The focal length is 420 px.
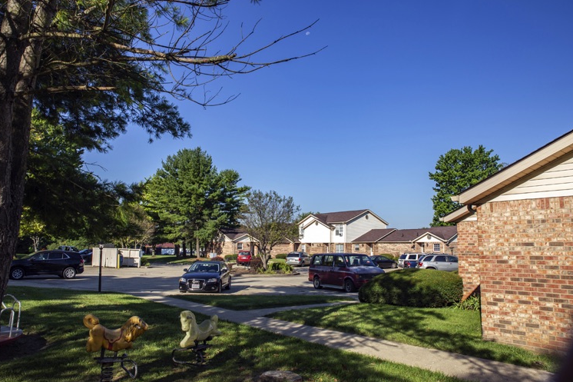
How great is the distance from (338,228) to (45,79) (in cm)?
5345

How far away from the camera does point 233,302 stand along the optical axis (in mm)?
14638

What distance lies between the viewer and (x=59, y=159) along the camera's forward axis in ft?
25.9

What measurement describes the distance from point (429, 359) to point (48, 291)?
1535 centimetres

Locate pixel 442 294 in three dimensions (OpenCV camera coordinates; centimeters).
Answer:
(486, 322, 1324)

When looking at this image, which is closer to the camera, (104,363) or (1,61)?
(1,61)

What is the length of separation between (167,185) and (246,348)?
2207 inches

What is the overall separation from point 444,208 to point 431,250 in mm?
14943

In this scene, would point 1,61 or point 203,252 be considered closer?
point 1,61

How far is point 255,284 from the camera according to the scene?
2588 cm

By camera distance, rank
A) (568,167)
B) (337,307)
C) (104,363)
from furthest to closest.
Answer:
(337,307)
(568,167)
(104,363)

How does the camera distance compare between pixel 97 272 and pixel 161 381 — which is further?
pixel 97 272

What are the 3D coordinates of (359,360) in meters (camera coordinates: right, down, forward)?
(1.21, 2.81, 7.06)

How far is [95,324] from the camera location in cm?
607

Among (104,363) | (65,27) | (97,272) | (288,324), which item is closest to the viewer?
(65,27)

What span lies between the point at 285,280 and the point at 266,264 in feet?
27.1

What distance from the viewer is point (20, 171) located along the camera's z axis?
5.09 m

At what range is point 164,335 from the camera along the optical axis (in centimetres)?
893

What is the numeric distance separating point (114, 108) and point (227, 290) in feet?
49.5

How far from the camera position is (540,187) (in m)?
8.12

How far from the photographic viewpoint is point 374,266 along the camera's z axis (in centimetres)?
2073

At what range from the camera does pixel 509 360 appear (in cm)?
713

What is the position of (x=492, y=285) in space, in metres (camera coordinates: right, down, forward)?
(4.09, 1.88, 8.46)
